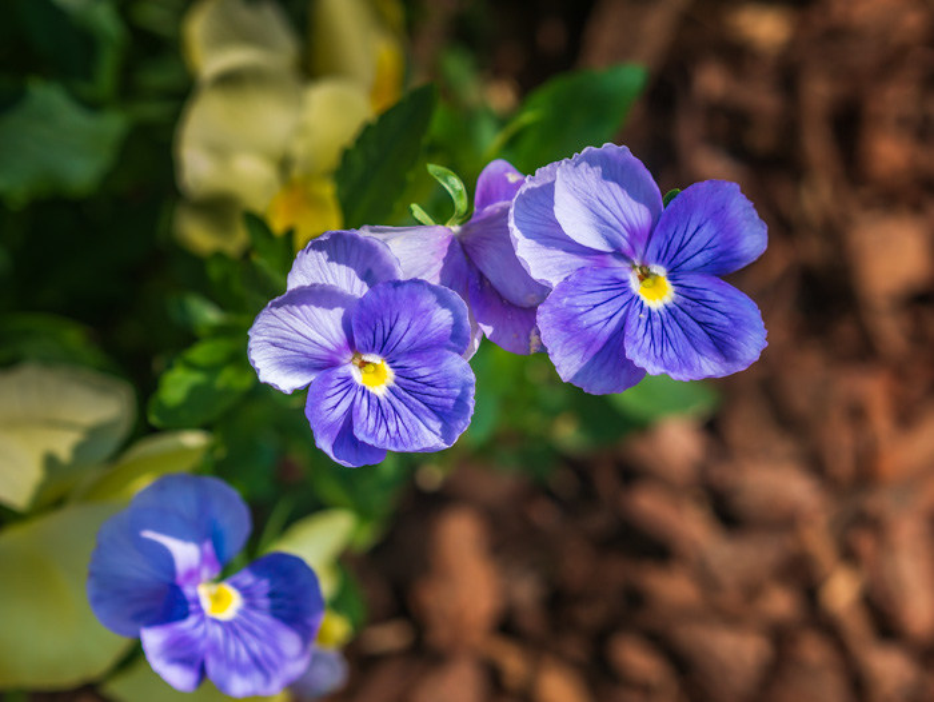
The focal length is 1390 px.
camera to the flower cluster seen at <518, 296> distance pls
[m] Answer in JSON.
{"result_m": 0.235}
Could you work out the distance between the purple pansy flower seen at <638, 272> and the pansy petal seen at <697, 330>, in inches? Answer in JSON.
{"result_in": 0.6}
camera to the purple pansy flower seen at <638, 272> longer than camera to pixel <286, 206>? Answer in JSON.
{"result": false}
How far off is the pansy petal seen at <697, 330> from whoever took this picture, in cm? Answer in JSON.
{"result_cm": 23.1}
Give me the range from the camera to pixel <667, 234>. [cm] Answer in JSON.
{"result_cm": 23.6}
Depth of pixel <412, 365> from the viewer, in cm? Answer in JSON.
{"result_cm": 22.9}
